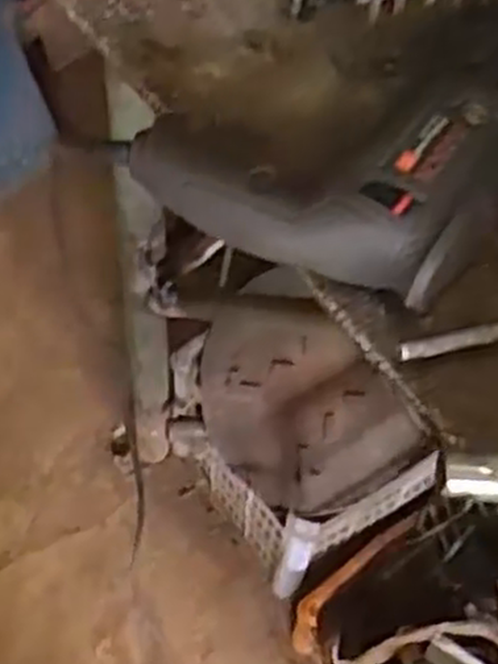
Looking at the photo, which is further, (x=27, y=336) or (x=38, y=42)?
(x=38, y=42)

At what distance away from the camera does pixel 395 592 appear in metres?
1.114

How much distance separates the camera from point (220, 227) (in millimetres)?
462

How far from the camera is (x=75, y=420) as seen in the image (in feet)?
4.507

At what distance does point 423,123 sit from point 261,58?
14.3cm

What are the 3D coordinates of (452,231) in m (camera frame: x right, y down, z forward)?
(0.094, -0.047, 0.423)

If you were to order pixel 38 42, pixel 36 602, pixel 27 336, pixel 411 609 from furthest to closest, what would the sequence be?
1. pixel 38 42
2. pixel 27 336
3. pixel 36 602
4. pixel 411 609

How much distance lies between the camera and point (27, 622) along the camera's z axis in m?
1.230

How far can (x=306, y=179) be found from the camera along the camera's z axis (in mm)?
451

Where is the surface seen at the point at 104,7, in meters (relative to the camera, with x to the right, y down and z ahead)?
(-0.091, -0.204, 0.567)

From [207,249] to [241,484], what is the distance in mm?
377

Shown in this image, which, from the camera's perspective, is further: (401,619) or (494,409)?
(401,619)

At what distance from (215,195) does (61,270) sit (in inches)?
41.97

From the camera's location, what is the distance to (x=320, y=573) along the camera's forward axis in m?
1.139

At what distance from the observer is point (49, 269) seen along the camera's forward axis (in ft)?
4.843

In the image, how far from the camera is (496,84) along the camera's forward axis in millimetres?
465

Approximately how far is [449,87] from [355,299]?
117 mm

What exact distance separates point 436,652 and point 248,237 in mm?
748

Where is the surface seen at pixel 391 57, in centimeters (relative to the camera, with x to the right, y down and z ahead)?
(8.8, -17.0, 56.5)

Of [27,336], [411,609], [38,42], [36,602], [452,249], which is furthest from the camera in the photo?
[38,42]

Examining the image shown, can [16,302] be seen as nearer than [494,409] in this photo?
No

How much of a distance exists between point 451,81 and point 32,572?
39.26 inches

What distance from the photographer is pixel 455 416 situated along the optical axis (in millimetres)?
442
